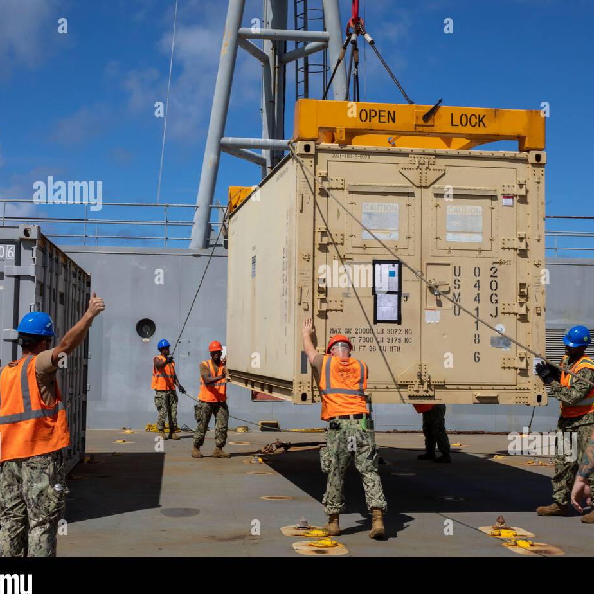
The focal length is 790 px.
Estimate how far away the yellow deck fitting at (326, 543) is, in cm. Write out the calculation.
Opposite edges: (309, 543), (339, 543)
Physical size ≈ 28.9 cm
Apparent size = 339 - 309 = 30 px
Distance from the camera = focal length × physical size / apparent size = 790 × 28.9 / 30 = 761.0 cm
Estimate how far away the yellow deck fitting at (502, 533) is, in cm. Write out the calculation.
Opposite edges: (490, 534), (517, 534)
Physical size ≈ 27.4 cm
Apparent size = 517 - 490 = 27 px
Distance from the camera = focal length × physical size / apparent size = 790 × 27.4 / 27 = 801.7 cm
